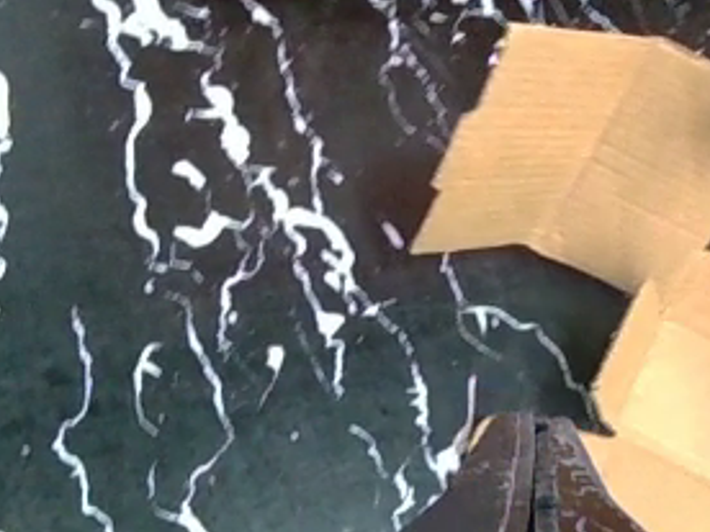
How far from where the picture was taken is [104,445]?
310 mm

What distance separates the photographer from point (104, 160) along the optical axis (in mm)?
343

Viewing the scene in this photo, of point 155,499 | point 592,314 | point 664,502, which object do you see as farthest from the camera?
point 592,314

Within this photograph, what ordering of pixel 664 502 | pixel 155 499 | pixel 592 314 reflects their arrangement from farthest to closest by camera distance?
pixel 592 314 > pixel 664 502 > pixel 155 499

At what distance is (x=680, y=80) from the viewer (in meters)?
0.288

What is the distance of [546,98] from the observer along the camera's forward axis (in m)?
0.291

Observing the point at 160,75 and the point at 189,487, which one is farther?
the point at 160,75

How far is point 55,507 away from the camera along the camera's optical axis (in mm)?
301

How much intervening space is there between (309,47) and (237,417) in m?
0.138

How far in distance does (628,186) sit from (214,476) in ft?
0.519

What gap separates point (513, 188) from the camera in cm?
32.3

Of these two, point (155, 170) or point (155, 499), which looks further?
point (155, 170)

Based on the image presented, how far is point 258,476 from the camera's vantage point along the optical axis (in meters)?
0.313

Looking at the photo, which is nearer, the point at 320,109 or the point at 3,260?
the point at 3,260

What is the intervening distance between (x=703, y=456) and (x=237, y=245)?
0.174 m

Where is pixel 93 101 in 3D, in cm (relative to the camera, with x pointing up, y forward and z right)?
(5.3, 35.0, -8.3)

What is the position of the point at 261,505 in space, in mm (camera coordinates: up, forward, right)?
(-72, 310, -28)

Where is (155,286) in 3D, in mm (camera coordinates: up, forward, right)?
(-7, 330, -61)

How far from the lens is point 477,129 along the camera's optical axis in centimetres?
29.5

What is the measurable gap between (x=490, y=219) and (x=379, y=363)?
6.0cm

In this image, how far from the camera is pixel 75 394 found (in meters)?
0.314

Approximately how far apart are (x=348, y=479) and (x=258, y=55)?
0.500 feet

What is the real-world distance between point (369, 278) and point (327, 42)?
92mm
